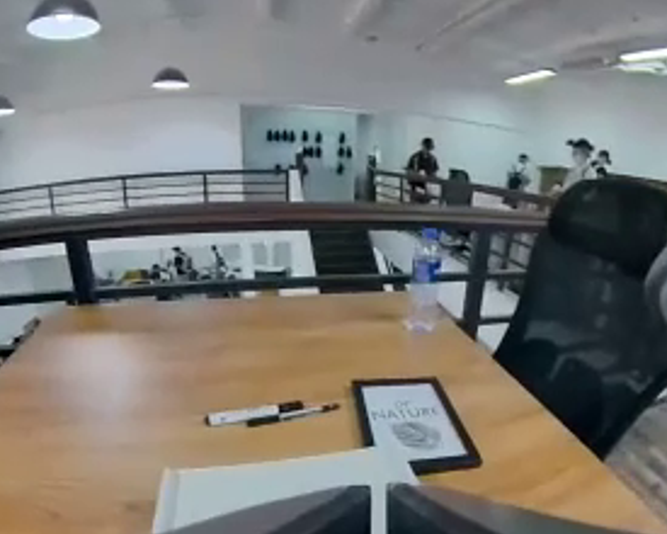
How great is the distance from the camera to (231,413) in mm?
515

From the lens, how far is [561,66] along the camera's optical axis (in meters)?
5.115

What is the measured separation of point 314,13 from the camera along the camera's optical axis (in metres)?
5.123

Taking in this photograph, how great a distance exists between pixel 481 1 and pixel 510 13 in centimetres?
55.3

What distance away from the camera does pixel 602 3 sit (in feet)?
11.185

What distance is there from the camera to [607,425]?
0.586 m

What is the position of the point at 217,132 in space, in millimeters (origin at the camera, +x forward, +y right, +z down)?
(5876, -1916, -2217)

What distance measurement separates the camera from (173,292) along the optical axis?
3.485 feet

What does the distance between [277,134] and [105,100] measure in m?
2.807

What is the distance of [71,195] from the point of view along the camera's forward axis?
5556 millimetres

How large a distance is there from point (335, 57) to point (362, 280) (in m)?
5.726

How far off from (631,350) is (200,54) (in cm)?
630.5

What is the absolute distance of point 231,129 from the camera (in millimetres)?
5925

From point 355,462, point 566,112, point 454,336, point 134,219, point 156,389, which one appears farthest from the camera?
point 566,112

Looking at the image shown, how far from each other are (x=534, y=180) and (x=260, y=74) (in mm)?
5155

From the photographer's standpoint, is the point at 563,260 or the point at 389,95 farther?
the point at 389,95

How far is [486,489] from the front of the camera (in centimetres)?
37.9

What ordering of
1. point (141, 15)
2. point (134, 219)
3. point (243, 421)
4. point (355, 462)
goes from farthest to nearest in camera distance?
point (141, 15) > point (134, 219) > point (243, 421) > point (355, 462)

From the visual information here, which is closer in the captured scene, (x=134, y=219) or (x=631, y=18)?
(x=134, y=219)

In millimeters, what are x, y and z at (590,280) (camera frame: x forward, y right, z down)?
(700, 573, 17)

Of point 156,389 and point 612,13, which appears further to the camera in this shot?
point 612,13

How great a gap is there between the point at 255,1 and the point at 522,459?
19.438 ft

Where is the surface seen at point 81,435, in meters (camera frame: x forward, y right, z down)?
(0.454, -0.378, 0.234)
